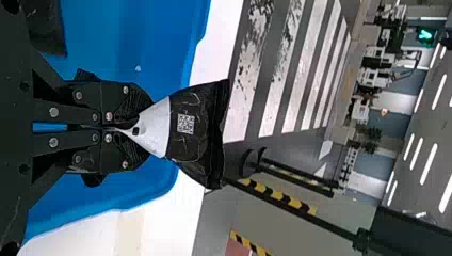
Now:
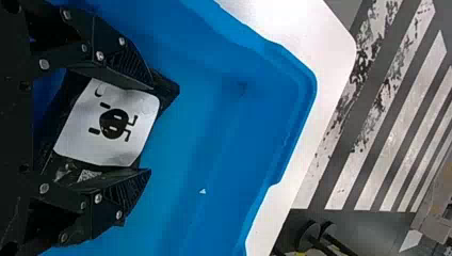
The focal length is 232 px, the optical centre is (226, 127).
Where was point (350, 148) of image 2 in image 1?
[270, 79]
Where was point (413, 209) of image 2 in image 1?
[324, 124]
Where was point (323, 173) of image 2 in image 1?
[252, 105]
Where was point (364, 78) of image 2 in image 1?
[271, 9]
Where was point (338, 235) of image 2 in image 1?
[272, 156]
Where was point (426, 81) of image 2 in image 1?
[321, 10]
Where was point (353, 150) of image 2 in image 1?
[273, 80]
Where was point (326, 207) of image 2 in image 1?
[259, 135]
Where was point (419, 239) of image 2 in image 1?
[330, 146]
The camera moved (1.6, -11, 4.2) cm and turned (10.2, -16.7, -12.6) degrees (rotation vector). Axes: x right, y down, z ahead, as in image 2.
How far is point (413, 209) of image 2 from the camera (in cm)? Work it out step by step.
Same point in image 1: (324, 124)
Lens distortion: small
With the camera's turn undone = (324, 124) rotated by (-10.2, 16.7, 12.6) degrees = (414, 204)
Parallax in y = 204 - 209 = -5 px, too small to triangulate
Estimated depth ≈ 462.7 cm
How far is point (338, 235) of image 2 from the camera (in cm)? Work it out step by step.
Same point in image 1: (272, 156)
Lens distortion: small
With the camera's turn undone = (272, 156) rotated by (-10.2, 16.7, 12.6) degrees = (339, 224)
Parallax in y = 224 - 235 = -11 px
Pixels from centre = 224 - 127 = 97 px
Depth = (focal length × move down - pixels from centre × move ahead) / parallax = (232 × (-11) - 97 × 4.2) / (-11) = (-2552 - 407.4) / (-11) = -2959.4 / (-11) = 269.0 cm
